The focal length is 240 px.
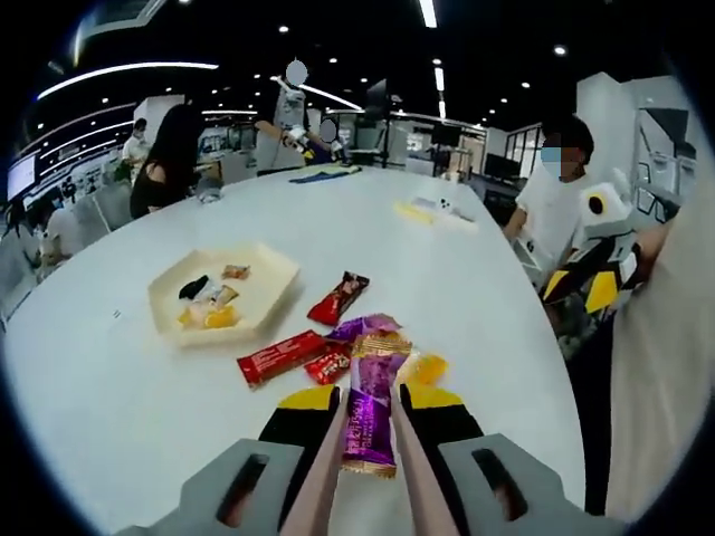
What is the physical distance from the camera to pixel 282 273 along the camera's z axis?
307 mm

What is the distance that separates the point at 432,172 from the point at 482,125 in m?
3.257

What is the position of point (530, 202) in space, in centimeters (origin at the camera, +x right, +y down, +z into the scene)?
(73.8, -32.2, 83.1)

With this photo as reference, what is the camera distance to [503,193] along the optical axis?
255.5 centimetres

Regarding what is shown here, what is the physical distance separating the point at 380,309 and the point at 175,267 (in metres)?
0.301

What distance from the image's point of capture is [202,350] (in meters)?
0.197

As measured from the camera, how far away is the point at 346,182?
102.3 centimetres

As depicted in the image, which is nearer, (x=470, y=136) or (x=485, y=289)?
(x=485, y=289)

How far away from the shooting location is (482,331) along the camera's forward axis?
264 millimetres

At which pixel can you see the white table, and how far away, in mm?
(469, 290), 342 mm

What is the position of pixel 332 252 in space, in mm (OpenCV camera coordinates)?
(-55, -38, 408)

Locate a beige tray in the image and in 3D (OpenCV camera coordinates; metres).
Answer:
(280, 271), at (-0.114, -0.004, 0.310)

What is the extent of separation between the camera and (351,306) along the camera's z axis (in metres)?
0.288

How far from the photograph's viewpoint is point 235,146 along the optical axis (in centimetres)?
396.7

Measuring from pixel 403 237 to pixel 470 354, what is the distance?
0.320m

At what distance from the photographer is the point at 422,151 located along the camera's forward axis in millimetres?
5067

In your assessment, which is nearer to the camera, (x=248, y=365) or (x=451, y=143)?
(x=248, y=365)

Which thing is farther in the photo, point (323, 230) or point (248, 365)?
point (323, 230)

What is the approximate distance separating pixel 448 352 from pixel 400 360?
12.0cm

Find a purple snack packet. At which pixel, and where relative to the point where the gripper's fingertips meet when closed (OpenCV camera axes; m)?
(372,411), offset (0.006, 0.013, -0.026)
